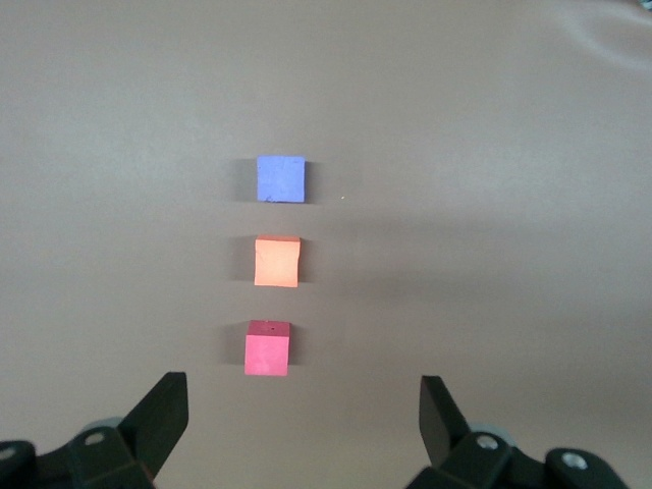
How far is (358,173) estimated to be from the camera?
58.2cm

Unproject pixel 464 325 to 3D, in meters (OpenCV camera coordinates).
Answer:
(0.218, 0.124, 0.637)

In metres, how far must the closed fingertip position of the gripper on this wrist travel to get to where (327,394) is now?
0.495

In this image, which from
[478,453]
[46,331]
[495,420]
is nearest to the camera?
[478,453]

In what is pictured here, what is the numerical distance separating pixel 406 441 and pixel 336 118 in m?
0.531

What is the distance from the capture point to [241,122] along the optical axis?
55.3cm

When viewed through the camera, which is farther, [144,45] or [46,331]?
[46,331]

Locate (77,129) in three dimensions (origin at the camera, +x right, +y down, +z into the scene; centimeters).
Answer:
(-34.1, -16.2, 53.1)

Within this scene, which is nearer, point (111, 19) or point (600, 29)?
point (111, 19)

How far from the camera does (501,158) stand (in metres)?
0.601

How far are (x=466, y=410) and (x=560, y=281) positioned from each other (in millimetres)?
264

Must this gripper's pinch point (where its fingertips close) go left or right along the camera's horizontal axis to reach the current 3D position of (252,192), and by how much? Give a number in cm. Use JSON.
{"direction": "left", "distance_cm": 10.1}

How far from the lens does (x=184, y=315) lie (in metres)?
0.586

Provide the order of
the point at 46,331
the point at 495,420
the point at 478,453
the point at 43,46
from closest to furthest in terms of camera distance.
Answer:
the point at 478,453 < the point at 43,46 < the point at 46,331 < the point at 495,420

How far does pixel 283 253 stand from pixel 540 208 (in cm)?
41.1

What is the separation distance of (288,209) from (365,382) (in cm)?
30.1

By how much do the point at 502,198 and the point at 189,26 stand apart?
514mm

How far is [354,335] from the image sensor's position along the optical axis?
619 mm

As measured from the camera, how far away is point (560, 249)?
0.635m

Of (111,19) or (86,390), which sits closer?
(111,19)

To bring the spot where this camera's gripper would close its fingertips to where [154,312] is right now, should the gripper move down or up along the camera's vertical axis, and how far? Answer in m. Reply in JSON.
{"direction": "down", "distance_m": 0.031}

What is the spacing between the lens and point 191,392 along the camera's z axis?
60.4cm

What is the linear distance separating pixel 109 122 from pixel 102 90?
0.140 feet

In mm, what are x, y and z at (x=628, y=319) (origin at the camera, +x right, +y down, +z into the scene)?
(510, 120, 668)

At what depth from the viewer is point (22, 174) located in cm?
53.2

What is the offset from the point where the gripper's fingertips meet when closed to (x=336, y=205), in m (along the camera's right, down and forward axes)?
(0.021, -0.127, 0.422)

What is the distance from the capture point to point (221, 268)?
1.910 ft
